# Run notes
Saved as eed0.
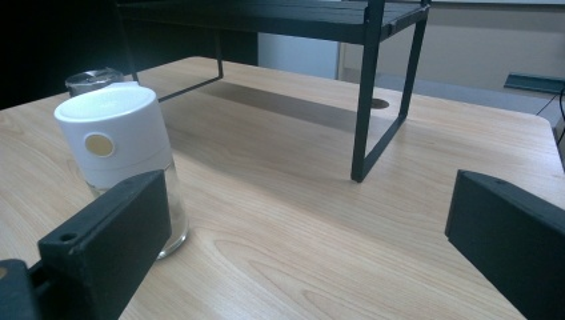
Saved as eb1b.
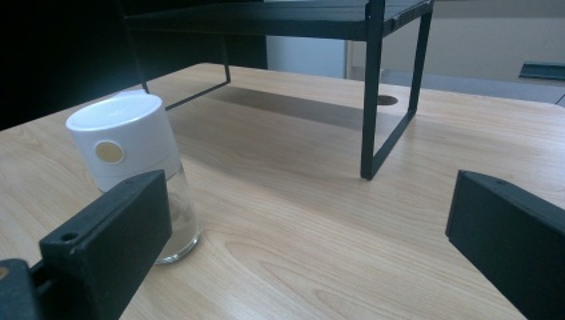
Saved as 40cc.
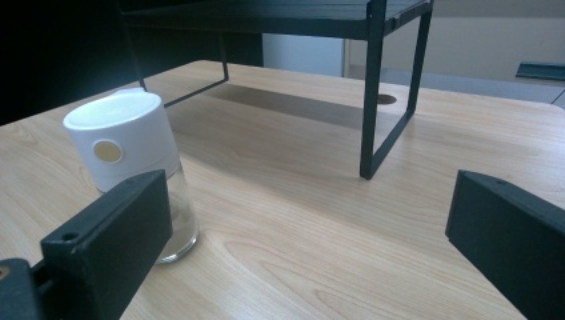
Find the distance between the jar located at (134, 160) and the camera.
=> 21.6 centimeters
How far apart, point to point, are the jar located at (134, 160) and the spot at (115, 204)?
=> 16.4 centimeters
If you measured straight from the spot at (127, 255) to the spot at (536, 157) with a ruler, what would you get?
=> 50.1 centimeters
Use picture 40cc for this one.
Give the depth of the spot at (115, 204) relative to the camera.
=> 6.8 centimeters
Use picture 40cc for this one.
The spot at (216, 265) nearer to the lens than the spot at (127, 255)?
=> No
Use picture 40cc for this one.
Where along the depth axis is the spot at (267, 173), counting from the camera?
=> 41.8 centimeters
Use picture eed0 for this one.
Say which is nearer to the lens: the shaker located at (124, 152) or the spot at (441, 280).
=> The shaker located at (124, 152)
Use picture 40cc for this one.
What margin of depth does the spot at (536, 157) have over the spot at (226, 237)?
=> 7.5 centimeters
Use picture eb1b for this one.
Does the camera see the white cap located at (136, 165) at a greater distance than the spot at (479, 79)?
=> No
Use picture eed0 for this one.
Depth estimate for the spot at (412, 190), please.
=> 37.2 centimeters
